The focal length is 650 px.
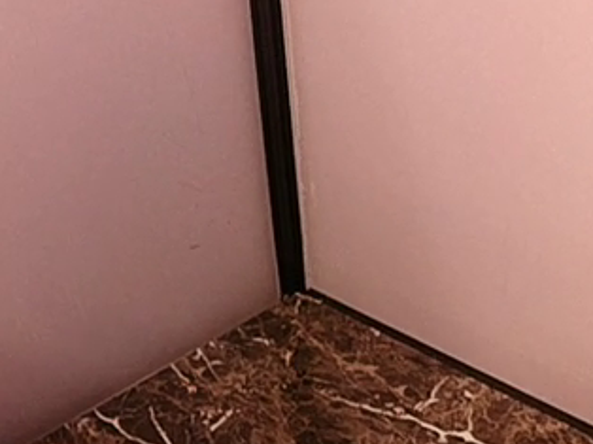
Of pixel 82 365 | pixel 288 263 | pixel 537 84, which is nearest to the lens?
pixel 537 84

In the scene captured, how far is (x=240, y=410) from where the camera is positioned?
0.72 meters

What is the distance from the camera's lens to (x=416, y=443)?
0.66 meters

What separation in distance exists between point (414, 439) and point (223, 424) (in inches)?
8.46

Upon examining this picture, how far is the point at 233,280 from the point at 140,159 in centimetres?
24.8

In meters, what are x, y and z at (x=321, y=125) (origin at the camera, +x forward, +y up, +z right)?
(0.838, 0.125, 0.033)

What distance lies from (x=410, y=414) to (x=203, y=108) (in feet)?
1.48

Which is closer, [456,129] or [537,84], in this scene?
[537,84]

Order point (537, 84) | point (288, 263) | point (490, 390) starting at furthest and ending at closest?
1. point (288, 263)
2. point (490, 390)
3. point (537, 84)

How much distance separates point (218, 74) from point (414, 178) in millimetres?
282

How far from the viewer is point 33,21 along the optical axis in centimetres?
62.5

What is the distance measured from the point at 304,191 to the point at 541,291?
37.1cm

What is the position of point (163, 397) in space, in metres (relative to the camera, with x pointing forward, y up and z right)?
(0.750, -0.211, -0.161)

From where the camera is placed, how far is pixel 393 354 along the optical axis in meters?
0.80

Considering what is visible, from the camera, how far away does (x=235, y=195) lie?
0.89 m

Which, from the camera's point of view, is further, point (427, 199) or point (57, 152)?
point (427, 199)

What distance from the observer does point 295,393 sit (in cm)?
74.5

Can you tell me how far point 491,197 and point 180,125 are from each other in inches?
15.15

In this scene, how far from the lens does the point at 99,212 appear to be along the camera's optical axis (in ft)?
2.45

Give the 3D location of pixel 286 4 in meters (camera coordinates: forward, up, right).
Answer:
(0.802, 0.279, -0.013)

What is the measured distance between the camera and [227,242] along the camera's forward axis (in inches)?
35.61

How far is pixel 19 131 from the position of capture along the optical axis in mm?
649
